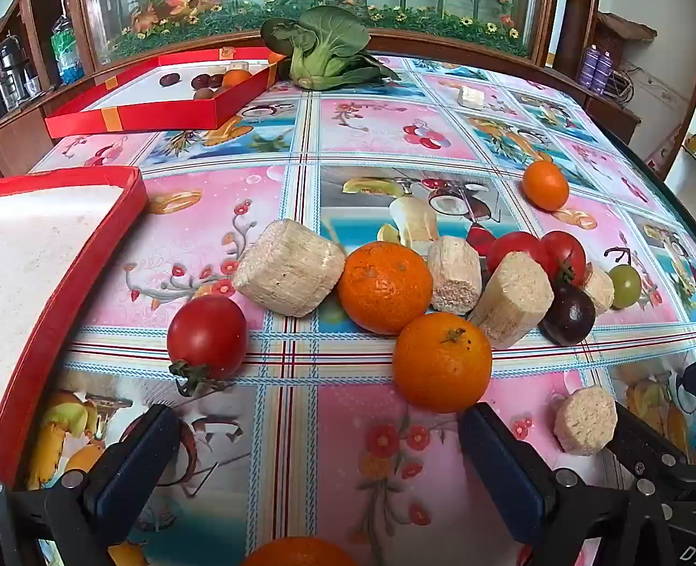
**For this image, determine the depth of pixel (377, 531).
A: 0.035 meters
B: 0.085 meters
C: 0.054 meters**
B

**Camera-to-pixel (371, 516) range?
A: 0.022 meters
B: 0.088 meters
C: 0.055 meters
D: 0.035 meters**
B

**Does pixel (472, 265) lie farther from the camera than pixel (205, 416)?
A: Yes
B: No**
A

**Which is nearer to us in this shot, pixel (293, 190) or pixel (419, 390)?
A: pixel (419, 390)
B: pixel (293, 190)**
A

